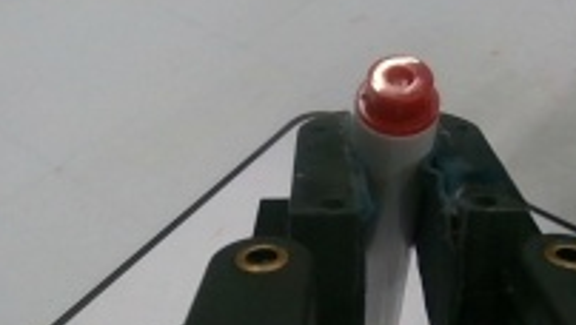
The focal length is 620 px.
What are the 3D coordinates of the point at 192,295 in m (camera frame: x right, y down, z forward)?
(-0.034, 0.048, 0.225)

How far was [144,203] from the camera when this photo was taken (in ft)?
0.852

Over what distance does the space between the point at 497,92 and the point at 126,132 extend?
18.5cm

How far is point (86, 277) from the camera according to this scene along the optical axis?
0.766ft

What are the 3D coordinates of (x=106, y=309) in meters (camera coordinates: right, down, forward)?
(-0.063, 0.052, 0.221)

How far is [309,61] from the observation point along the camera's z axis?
33.2 cm

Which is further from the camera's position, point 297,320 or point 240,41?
point 240,41

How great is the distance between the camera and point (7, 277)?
0.233 meters

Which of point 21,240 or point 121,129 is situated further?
point 121,129

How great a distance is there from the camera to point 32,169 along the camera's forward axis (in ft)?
0.896

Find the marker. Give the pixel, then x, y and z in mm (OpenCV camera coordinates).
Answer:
(394,206), at (18, 8, 103)

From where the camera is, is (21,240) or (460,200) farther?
(21,240)

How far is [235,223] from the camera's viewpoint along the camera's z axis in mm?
249

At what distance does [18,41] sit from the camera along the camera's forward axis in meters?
0.342

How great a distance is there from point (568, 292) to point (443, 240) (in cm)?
2.3

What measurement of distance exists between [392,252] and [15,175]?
211 millimetres

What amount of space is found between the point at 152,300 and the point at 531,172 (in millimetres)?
173

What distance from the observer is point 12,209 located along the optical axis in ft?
0.845
